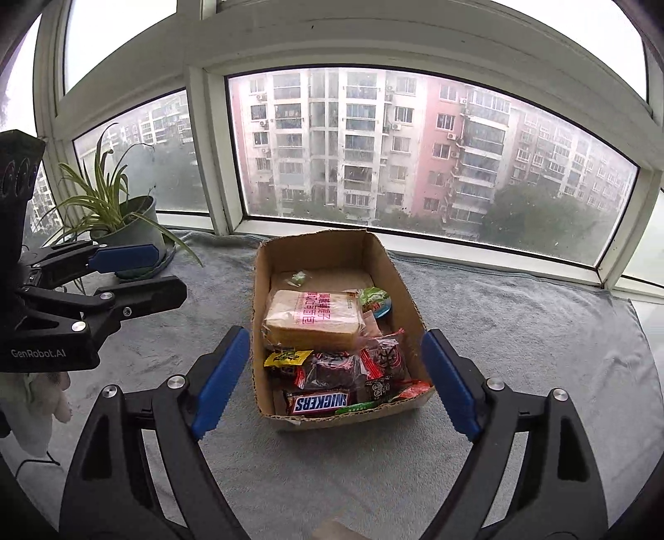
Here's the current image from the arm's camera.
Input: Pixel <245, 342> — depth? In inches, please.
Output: 4.2 in.
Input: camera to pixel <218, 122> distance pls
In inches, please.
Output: 13.7 in.
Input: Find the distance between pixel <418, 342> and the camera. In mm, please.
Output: 254 mm.
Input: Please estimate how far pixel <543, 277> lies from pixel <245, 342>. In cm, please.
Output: 53.9 cm.
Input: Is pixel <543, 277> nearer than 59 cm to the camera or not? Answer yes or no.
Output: Yes.
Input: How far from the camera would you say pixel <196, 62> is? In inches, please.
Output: 10.0 in.
